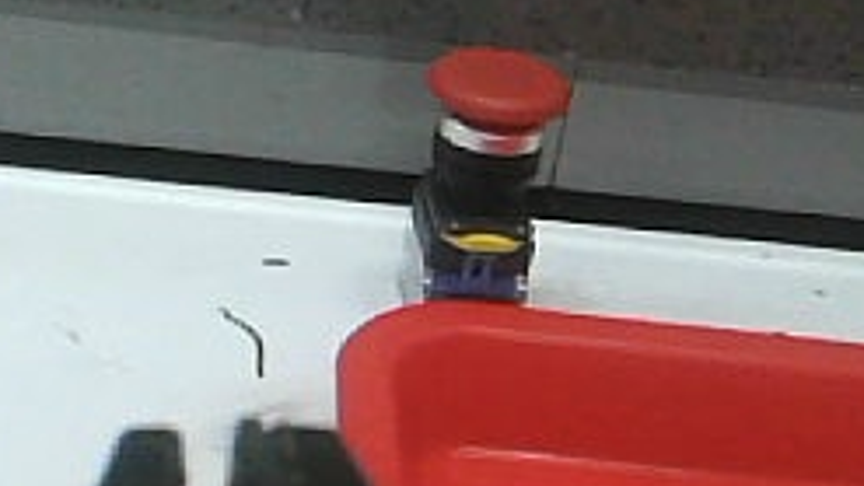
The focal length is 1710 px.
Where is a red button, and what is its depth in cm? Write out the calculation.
Pixel: (494, 89)
Opposite edges: (435, 90), (571, 90)
Apparent size = 571 - 435 = 136 px
Physical size ≈ 3.7 cm
Distance = focal length * physical size / apparent size = 1710 * 3.7 / 136 = 46.5 cm
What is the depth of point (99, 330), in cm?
47.7
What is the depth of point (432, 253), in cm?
47.3
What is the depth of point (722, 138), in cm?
55.0
